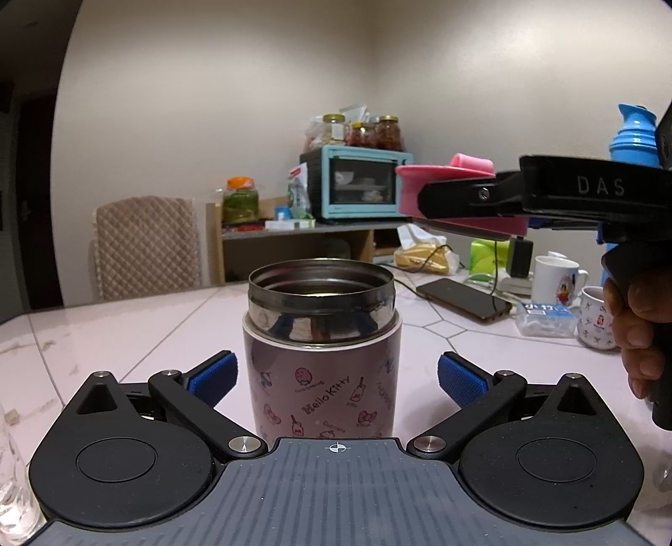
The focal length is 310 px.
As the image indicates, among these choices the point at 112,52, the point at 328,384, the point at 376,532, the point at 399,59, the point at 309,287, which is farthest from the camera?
the point at 399,59

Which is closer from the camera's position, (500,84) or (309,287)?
(309,287)

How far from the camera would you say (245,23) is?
1.07m

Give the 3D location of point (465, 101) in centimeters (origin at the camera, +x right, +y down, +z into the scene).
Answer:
(49.2, -67.6, 99.8)

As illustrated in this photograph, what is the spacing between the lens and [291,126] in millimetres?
1300

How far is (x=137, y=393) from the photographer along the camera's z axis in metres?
0.08

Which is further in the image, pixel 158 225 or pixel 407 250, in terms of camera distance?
pixel 158 225

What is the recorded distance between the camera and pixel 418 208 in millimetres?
148

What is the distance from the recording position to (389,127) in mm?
1229

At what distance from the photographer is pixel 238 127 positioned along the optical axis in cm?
119.6

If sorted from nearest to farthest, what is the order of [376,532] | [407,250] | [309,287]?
[376,532], [309,287], [407,250]

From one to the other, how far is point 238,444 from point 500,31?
51.85 inches

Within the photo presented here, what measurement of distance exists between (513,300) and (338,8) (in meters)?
1.69

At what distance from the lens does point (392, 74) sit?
1306 mm

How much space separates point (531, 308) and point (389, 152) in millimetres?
1012

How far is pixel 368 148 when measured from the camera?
120.7 cm

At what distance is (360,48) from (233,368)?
5.770ft

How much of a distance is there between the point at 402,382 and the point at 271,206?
1.17 m

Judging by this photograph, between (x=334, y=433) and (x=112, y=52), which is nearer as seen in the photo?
(x=334, y=433)

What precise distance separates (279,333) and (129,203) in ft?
3.70

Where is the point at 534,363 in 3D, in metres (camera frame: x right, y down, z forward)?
(0.216, 0.095, 0.288)

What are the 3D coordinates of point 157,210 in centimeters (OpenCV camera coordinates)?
(-66.0, -24.5, 100.4)

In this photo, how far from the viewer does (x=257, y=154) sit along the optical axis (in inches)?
49.61
